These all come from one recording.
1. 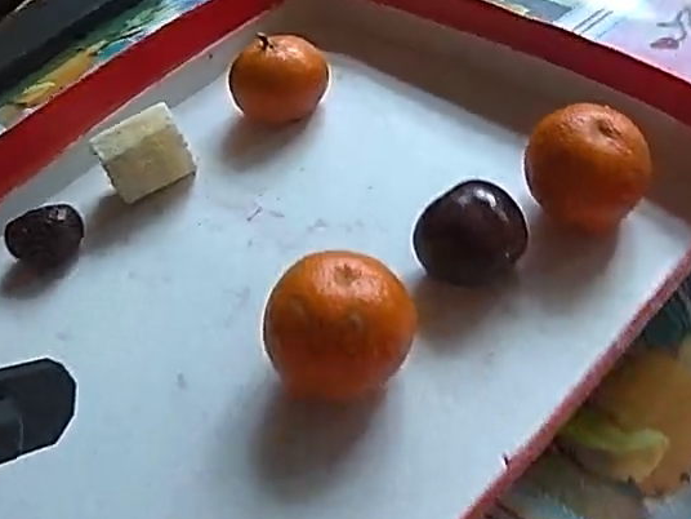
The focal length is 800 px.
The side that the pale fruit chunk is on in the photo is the left.
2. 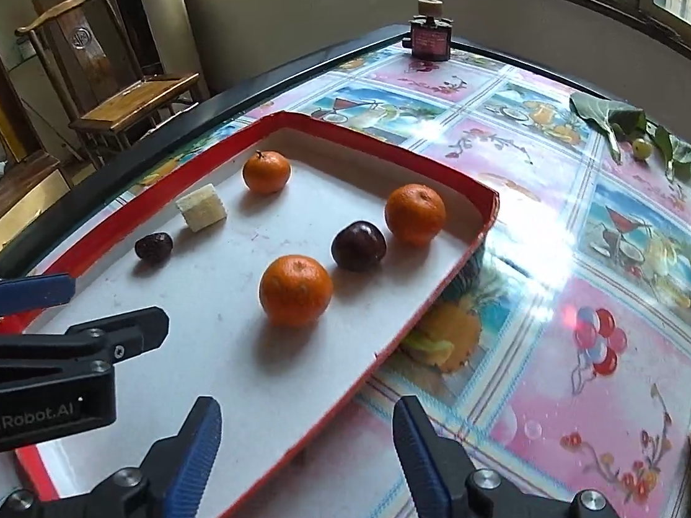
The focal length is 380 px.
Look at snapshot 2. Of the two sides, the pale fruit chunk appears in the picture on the left.
